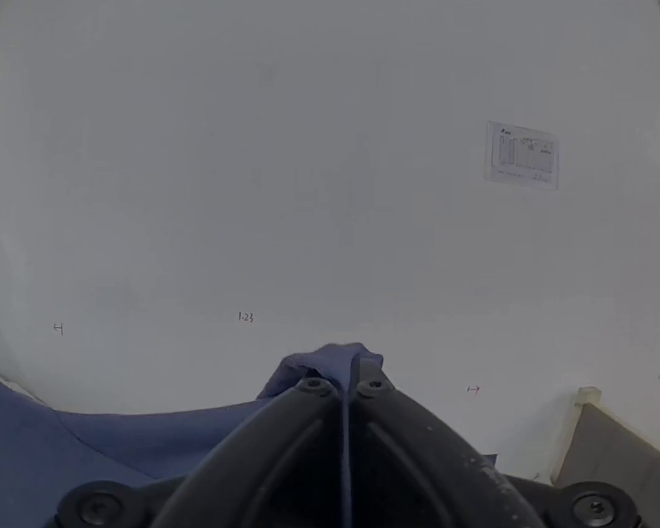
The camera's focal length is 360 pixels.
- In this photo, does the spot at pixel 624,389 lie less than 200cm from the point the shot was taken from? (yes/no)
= Yes.
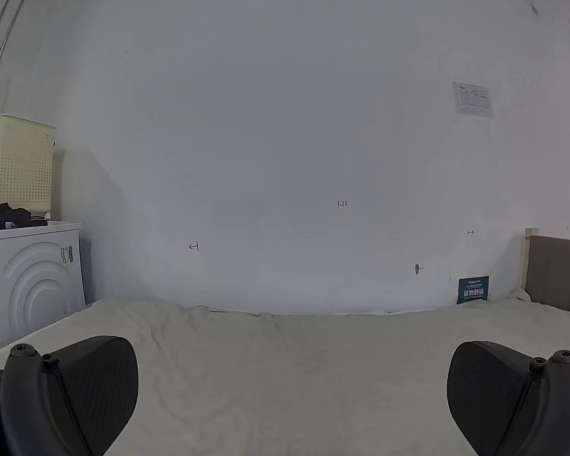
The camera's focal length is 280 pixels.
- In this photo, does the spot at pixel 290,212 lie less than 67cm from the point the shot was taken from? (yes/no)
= No.
